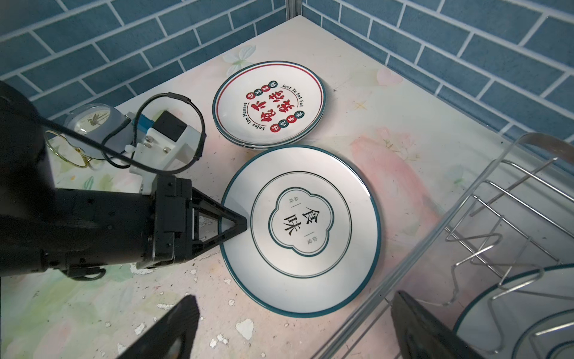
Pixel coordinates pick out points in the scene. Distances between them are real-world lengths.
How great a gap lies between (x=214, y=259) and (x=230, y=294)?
0.159 ft

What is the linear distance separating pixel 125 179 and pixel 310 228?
318mm

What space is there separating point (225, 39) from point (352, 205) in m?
0.523

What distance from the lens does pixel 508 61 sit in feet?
0.968

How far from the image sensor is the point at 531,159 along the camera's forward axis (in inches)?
11.94

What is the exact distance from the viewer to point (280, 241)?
26.8cm

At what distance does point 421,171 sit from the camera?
1.009 ft

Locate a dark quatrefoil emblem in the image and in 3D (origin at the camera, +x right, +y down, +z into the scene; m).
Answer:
(301, 229), at (0.013, 0.053, 0.273)

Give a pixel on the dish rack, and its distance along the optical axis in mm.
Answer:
(465, 217), 272 mm

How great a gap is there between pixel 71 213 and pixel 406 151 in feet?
1.270

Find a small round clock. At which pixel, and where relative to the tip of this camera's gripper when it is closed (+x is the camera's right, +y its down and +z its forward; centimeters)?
[93,124], offset (-33.2, -15.0, 24.3)

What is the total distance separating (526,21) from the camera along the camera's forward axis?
26.4cm

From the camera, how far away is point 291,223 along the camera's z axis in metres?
0.277

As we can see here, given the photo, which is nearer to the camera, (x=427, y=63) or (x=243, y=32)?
(x=427, y=63)

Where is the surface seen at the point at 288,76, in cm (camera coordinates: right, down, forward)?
(-0.6, -20.8, 40.1)

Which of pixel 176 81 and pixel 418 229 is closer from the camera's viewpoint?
pixel 418 229

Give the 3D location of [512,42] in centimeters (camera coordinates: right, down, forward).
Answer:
(30.8, -19.2, 28.3)

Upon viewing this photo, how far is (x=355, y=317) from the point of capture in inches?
9.02

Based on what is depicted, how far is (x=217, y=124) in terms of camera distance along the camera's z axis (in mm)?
340
